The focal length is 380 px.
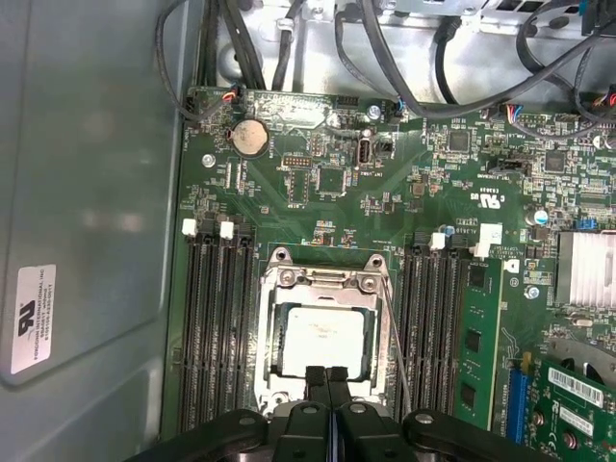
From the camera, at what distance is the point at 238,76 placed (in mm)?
239

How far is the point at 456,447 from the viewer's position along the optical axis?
9.6 centimetres

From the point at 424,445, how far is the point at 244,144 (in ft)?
0.563

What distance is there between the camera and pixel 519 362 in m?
0.222

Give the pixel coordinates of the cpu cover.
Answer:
(270,326)

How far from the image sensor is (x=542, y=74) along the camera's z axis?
0.681ft

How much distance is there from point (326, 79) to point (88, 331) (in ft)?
0.624

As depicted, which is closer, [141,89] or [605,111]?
[141,89]

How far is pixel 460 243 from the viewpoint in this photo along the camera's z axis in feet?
0.681

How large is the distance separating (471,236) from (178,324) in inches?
7.03

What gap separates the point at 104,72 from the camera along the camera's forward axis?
14.1 cm

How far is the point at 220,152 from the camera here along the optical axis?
0.733 ft

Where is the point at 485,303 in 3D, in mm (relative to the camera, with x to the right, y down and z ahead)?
(94, 36, 198)

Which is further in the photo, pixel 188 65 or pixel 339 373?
pixel 188 65

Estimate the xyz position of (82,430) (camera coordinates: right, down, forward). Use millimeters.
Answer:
(-86, 75, 145)

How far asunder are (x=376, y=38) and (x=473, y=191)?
0.108 meters

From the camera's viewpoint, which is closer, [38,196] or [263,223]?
[38,196]

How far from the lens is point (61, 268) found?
12.4 centimetres
